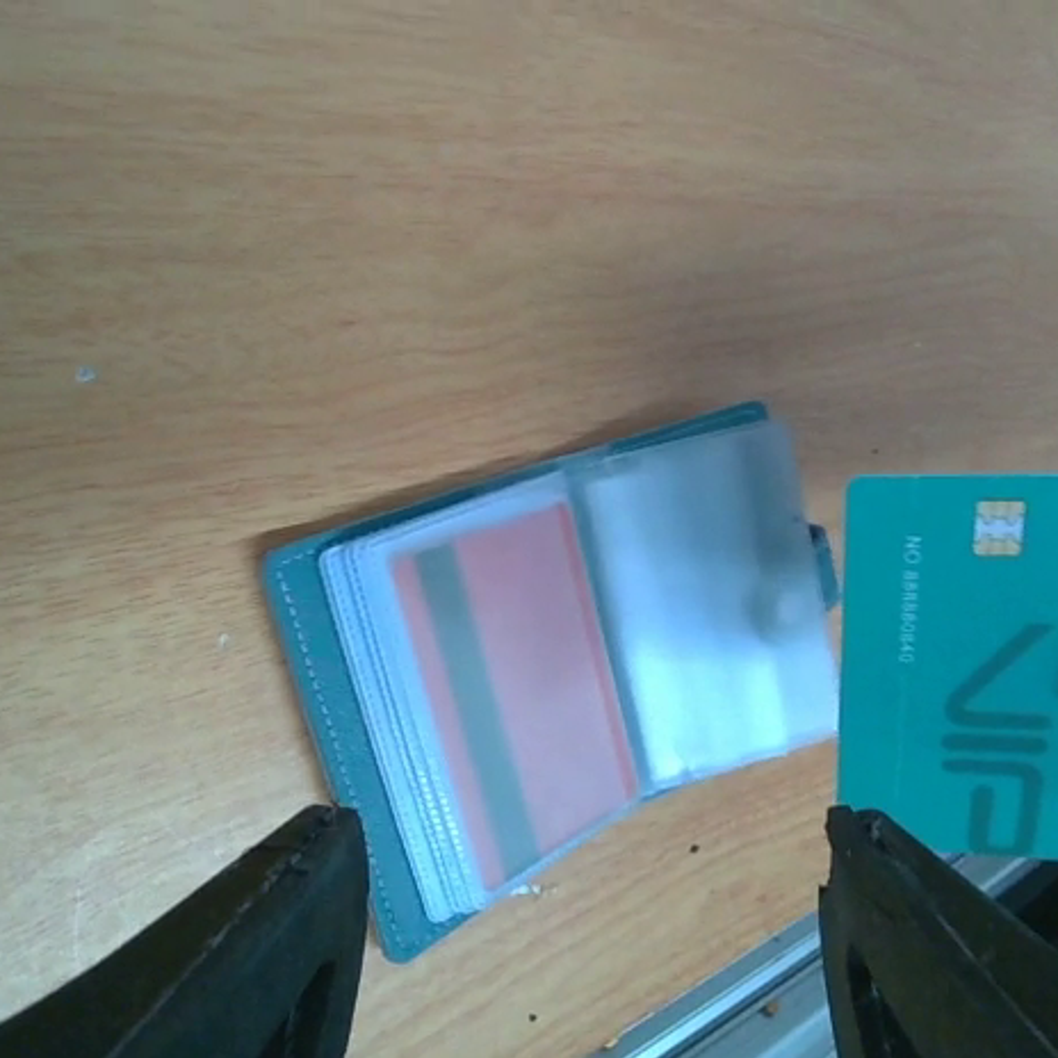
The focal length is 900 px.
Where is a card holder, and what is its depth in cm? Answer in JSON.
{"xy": [454, 605], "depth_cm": 21.1}
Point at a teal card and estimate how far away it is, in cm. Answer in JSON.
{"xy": [983, 580], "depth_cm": 16.8}
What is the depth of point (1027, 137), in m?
0.396
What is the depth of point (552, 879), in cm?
24.7
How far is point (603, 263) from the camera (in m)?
0.253
